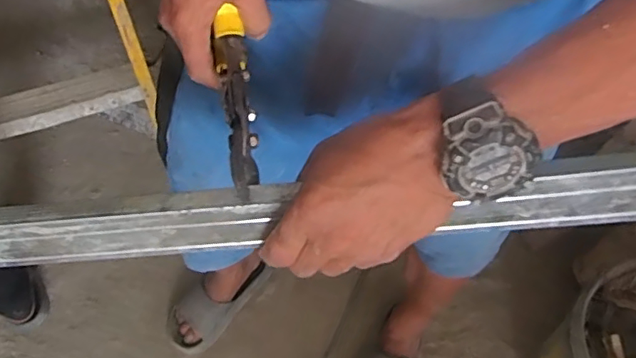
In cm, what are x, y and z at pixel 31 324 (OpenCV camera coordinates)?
(-62.3, 31.7, 113.1)

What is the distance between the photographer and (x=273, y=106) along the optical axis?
0.544 meters

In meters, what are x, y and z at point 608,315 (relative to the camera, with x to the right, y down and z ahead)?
(0.445, 0.215, 0.906)

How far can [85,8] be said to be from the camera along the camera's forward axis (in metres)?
1.806

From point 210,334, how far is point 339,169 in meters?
0.860

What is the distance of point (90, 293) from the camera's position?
119.6 centimetres

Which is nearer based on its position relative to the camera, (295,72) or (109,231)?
(109,231)

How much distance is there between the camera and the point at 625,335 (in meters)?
0.903

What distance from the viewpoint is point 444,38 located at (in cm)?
49.8

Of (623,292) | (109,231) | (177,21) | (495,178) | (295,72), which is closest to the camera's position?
(495,178)

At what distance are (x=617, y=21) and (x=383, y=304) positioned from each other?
937 mm

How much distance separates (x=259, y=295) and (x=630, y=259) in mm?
693

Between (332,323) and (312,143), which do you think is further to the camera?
(332,323)

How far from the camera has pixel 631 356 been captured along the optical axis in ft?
2.891

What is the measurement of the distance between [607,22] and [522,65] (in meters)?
0.042

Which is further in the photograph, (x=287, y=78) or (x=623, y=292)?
(x=623, y=292)

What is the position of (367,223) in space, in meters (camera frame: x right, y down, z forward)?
(0.030, 0.029, 0.357)

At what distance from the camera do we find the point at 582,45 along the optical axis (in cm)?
30.8

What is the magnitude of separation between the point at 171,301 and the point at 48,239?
79.7 cm

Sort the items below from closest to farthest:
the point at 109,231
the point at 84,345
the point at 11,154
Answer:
the point at 109,231 → the point at 84,345 → the point at 11,154

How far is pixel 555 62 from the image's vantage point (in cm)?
31.3

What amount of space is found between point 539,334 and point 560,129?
3.296 ft

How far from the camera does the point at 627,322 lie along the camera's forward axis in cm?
92.3
